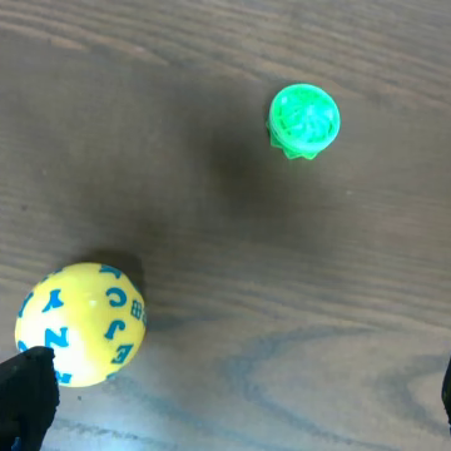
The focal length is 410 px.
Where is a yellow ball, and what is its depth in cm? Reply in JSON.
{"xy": [82, 315], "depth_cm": 19.7}
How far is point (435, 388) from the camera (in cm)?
27.9
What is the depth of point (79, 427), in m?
0.240
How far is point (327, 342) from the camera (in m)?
0.276
